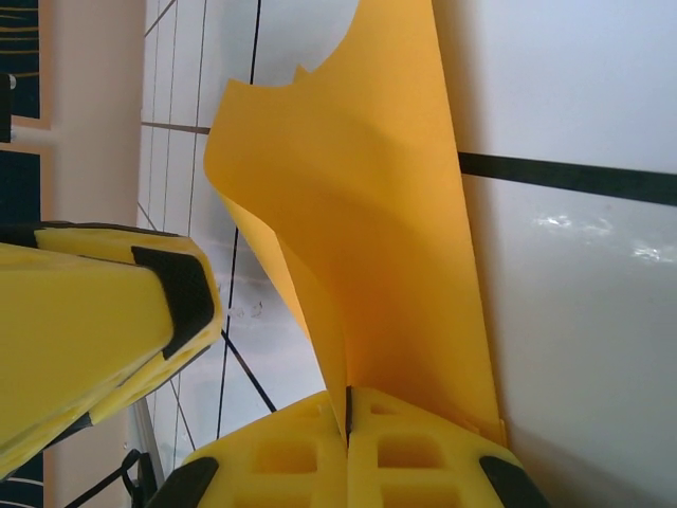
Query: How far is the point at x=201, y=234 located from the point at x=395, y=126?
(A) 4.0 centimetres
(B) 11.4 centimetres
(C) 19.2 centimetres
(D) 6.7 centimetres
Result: (C)
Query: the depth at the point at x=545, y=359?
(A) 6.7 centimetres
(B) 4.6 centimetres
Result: (A)
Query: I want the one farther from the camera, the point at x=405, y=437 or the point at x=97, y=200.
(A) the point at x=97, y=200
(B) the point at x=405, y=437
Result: (A)
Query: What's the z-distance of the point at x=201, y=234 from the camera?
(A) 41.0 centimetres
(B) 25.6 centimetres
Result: (B)
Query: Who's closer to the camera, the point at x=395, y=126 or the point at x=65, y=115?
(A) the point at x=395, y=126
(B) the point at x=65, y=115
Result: (A)
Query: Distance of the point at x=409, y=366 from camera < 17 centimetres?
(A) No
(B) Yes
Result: (B)
